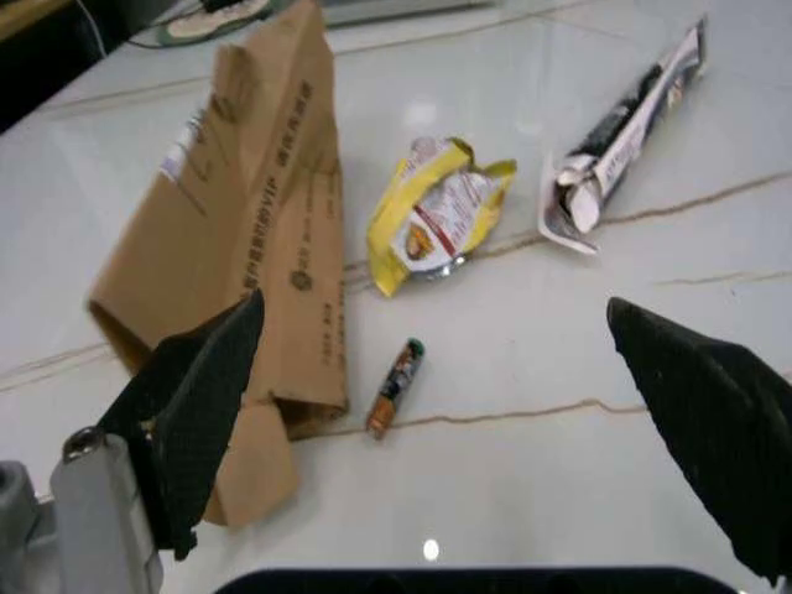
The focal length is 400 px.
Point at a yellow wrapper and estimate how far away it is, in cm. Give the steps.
Pixel: (437, 214)
Endpoints: (382, 194), (479, 243)
Size in pixels = sqrt((479 - 382)**2 + (243 - 194)**2) = 109 px
Real size ~ 6.1 cm
Distance from the camera = focal length * real size / size in pixels = 400 * 6.1 / 109 = 22.4 cm
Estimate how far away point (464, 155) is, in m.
0.262
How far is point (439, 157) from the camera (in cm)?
25.1
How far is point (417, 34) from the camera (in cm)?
45.5
